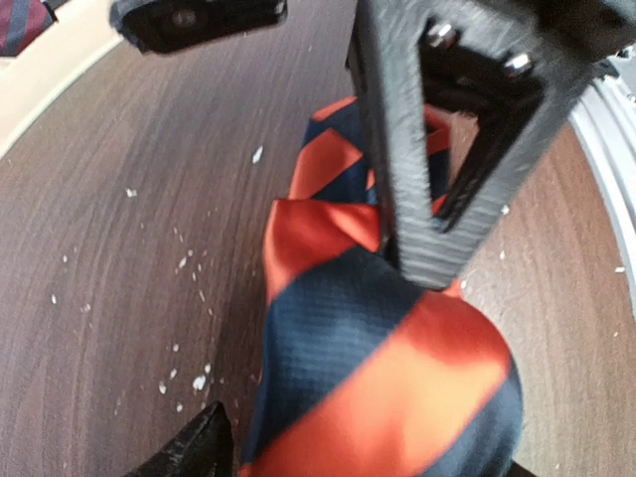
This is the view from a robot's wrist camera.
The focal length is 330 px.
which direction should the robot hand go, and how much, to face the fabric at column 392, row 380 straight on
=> 0.010 m to the right, 0.044 m up.
